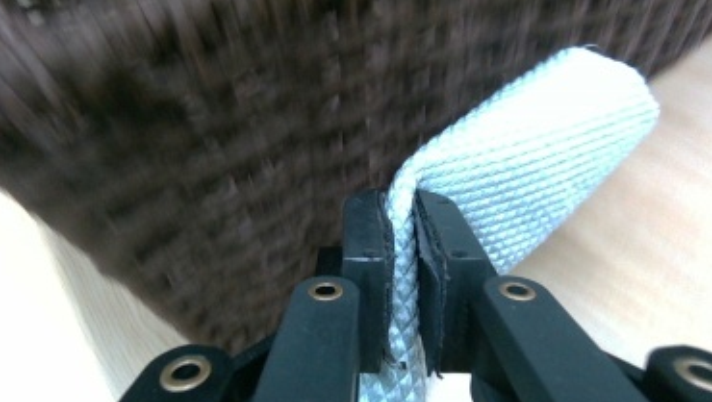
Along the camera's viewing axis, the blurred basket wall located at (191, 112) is 74 millimeters out.
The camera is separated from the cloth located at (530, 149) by 113 millimeters.
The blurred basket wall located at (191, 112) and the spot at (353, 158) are 43 millimeters apart.
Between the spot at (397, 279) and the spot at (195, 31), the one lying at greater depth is the spot at (397, 279).
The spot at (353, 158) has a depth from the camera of 105 millimeters.
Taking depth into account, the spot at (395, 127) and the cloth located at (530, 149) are 37 millimeters apart.
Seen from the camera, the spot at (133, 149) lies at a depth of 72 millimeters.
